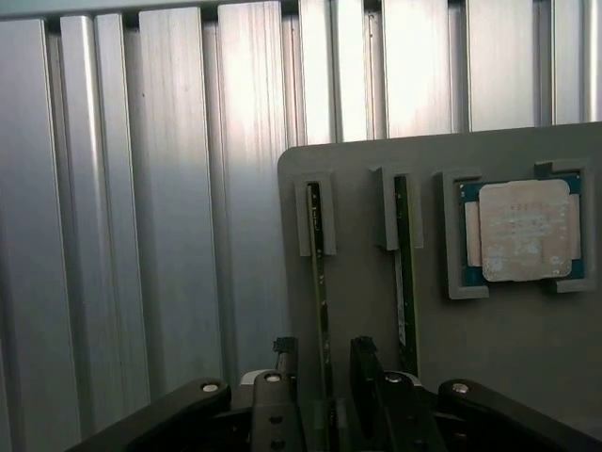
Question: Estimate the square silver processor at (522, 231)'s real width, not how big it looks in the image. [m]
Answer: 0.04 metres

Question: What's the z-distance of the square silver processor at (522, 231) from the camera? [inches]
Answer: 6 inches

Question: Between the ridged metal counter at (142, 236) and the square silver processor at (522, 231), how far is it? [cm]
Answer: 18 centimetres

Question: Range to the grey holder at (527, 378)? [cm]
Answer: 18 centimetres

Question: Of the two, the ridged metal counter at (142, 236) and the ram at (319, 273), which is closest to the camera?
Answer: the ram

